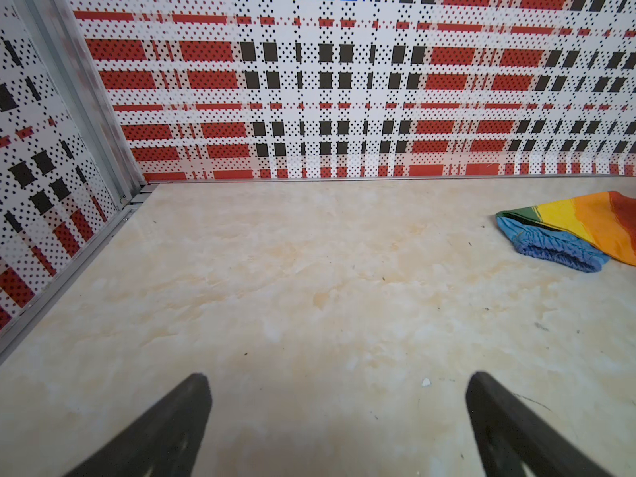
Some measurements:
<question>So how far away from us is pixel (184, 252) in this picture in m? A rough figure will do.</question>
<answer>0.32 metres</answer>
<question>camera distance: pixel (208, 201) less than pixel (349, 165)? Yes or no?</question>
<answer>yes</answer>
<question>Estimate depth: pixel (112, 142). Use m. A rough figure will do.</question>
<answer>0.44 metres</answer>
